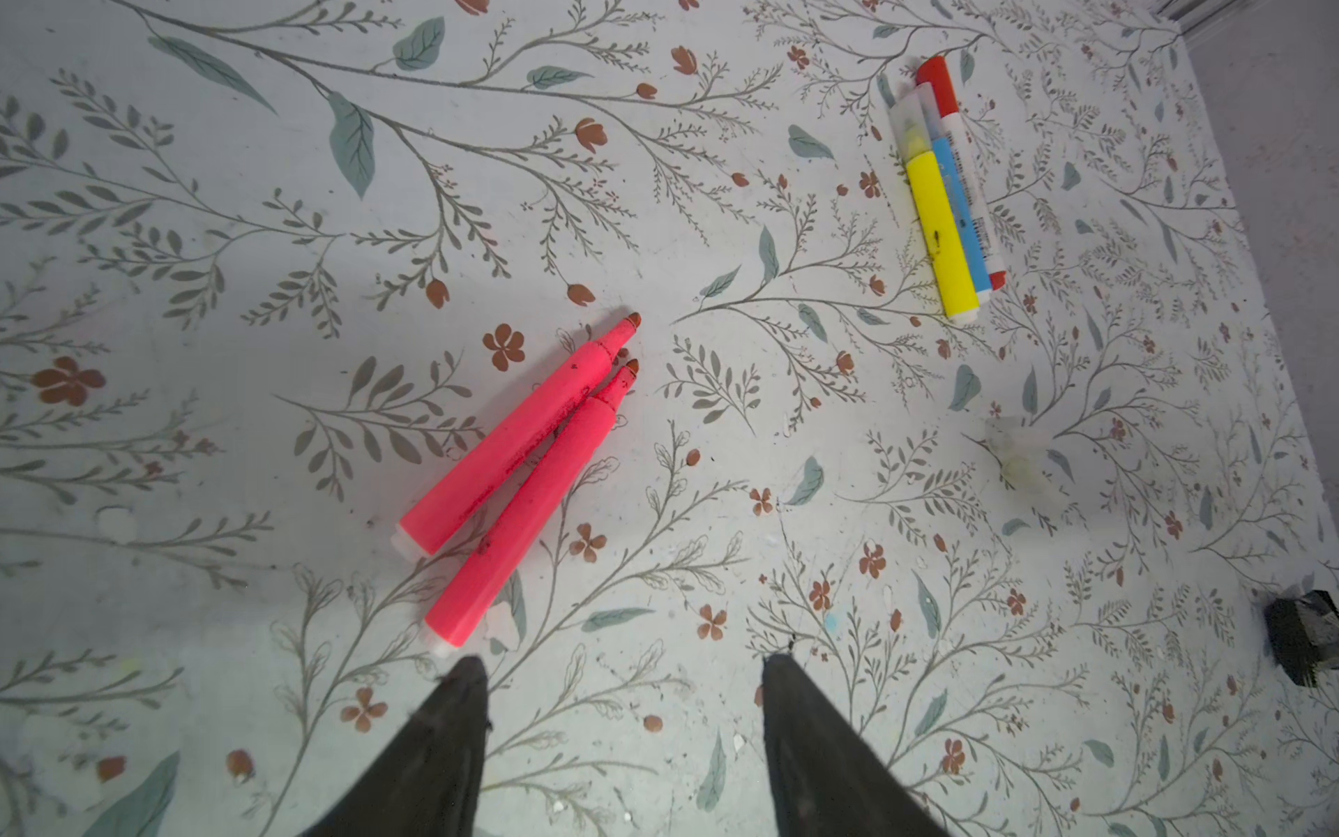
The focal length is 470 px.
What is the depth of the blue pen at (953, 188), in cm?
27.9
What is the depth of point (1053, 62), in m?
0.38
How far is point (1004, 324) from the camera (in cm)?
30.0
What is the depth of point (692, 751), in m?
0.18
